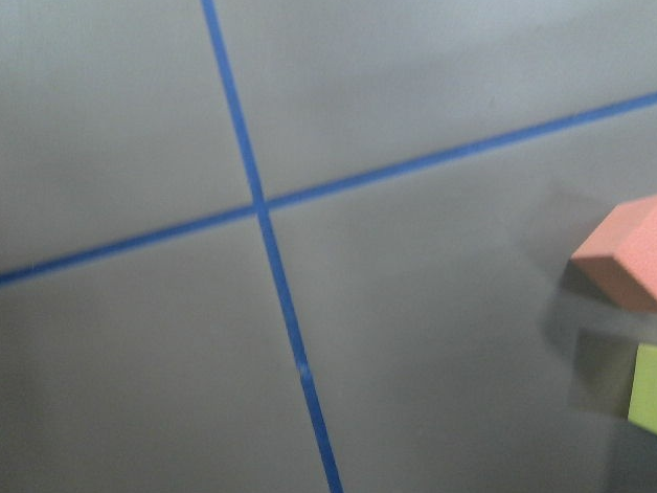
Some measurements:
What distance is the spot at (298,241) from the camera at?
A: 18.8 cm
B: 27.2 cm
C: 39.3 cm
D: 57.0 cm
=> C: 39.3 cm
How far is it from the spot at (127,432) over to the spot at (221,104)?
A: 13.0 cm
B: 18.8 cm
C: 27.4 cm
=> C: 27.4 cm
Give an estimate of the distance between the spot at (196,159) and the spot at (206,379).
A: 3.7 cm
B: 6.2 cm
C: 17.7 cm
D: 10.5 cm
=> C: 17.7 cm
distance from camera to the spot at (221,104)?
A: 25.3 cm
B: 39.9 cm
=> B: 39.9 cm
